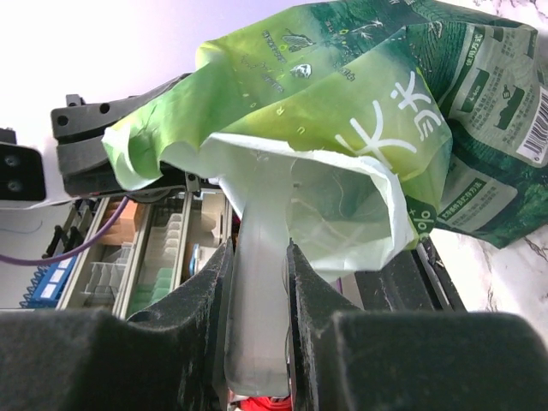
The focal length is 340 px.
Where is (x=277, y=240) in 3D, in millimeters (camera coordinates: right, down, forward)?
(1, 13, 137)

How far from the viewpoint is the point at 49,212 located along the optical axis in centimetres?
283.3

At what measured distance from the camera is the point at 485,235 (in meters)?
0.22

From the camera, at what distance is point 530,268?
213 mm

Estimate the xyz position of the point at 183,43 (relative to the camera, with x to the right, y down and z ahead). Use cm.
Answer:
(-16.6, -29.4, 59.9)

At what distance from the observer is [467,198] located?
20.7 centimetres

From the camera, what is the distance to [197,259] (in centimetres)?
243.9

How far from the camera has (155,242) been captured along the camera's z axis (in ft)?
8.55

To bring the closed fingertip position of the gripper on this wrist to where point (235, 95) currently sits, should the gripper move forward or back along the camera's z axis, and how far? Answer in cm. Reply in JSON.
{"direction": "forward", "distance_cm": 5.4}

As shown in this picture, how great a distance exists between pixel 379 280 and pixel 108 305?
7.323 ft

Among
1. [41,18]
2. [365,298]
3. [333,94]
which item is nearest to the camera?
[333,94]

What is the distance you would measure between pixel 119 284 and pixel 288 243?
243.8cm

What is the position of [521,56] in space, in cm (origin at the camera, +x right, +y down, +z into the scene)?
(13.2, -8.1, 17.9)

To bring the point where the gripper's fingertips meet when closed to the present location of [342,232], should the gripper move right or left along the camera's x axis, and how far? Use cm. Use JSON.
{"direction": "right", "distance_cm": 3.7}

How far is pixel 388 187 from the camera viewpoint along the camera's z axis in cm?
13.7

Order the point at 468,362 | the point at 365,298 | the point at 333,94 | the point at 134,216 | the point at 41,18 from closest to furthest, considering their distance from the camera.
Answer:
the point at 468,362, the point at 333,94, the point at 365,298, the point at 41,18, the point at 134,216

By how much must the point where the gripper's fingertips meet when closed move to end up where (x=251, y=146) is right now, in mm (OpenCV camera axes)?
(-5, -47, 1)

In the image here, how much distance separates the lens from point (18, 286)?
84.93 inches

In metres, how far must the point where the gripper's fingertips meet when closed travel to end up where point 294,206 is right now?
0.03

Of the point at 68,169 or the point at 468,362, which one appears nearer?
the point at 468,362

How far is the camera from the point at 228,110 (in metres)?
0.19

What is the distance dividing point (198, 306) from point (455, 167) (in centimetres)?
18.2

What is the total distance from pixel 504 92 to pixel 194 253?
243.8 centimetres

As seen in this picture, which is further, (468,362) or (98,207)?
(98,207)

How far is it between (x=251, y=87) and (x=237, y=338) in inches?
6.11

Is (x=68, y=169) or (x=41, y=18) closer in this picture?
(x=68, y=169)

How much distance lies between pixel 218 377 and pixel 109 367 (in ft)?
0.19
